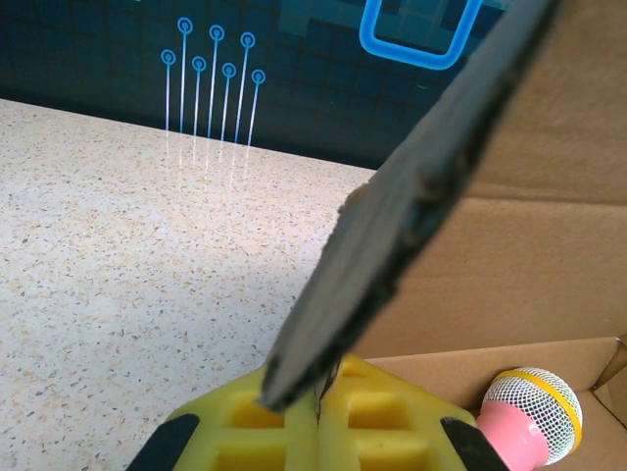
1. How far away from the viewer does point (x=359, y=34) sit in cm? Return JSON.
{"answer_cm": 45.9}
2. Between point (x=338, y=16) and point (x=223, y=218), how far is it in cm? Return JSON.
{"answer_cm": 27.8}
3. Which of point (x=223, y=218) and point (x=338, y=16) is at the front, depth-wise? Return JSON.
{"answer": "point (x=223, y=218)"}
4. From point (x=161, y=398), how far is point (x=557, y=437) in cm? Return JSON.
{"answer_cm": 22.2}
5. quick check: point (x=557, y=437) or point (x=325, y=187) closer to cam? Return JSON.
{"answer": "point (x=557, y=437)"}
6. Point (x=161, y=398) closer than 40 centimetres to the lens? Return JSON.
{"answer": true}
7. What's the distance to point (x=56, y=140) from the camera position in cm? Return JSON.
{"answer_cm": 41.5}
